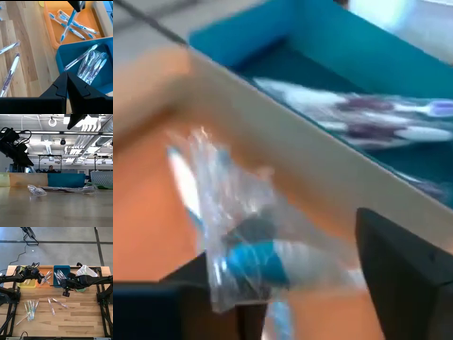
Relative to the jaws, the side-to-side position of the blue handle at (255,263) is 1.8 centimetres to the left.
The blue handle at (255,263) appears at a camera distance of 7.0 centimetres.
